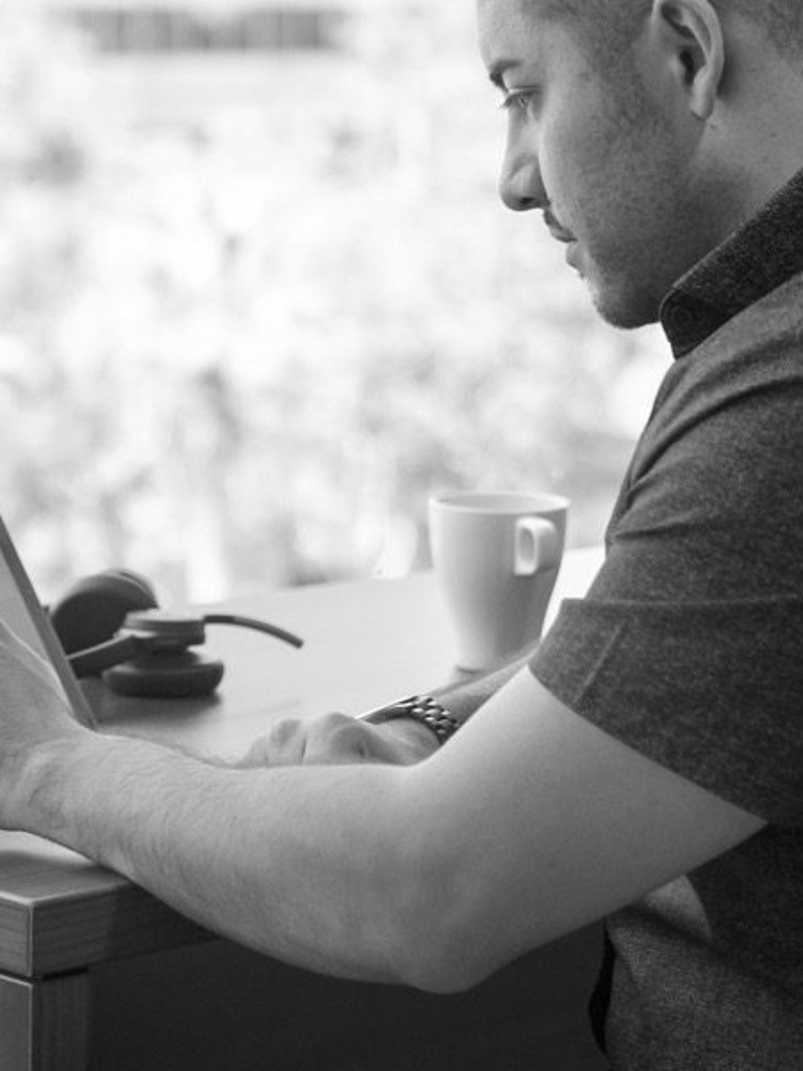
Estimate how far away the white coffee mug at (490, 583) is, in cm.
173.9
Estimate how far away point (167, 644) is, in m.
1.669
